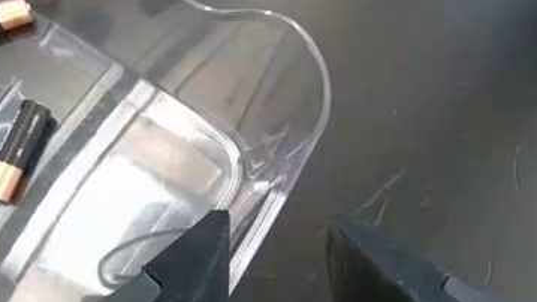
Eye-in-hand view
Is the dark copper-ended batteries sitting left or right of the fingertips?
Left.
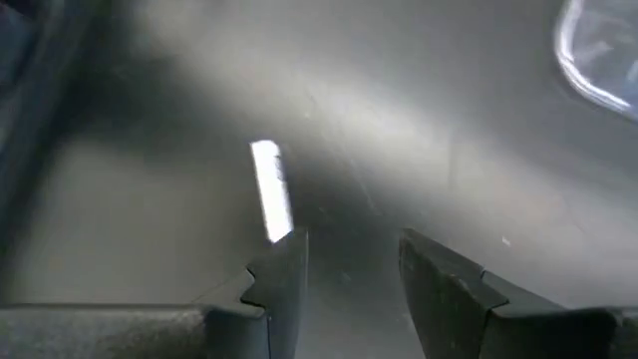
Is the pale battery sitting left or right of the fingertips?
Left.
